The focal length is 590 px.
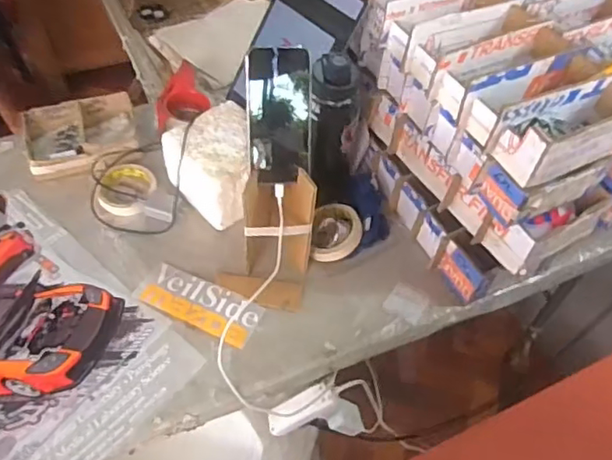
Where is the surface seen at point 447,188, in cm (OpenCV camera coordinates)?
(21.1, -6.2, 87.3)

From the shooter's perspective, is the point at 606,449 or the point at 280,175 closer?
the point at 606,449

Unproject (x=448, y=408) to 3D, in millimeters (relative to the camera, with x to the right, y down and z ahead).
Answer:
(392, 490, 1614)

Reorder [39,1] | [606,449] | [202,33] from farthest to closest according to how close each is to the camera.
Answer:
[39,1] > [202,33] > [606,449]

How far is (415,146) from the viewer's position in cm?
89.8

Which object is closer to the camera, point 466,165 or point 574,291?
point 466,165

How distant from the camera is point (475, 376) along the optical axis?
1.665 m

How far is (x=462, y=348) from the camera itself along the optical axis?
5.473 feet

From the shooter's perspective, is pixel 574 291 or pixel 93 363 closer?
pixel 93 363

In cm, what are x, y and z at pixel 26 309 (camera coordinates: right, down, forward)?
(-40.2, 11.3, 84.0)

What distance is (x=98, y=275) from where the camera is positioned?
2.900 ft

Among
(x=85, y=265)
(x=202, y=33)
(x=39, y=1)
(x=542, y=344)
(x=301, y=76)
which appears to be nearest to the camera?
(x=301, y=76)

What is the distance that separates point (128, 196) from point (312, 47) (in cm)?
38.3

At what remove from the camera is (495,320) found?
5.653 ft

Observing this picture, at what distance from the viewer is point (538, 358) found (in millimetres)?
1450

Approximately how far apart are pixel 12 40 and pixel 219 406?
81.34 inches

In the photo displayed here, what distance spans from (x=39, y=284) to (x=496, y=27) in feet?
2.484

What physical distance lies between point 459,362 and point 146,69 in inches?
44.45

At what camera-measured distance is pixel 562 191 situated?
728mm

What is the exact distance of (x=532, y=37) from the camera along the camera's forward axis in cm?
77.9

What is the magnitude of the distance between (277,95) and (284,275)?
295mm

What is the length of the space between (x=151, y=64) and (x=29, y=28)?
1201mm

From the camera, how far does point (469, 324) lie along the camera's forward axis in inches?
66.21
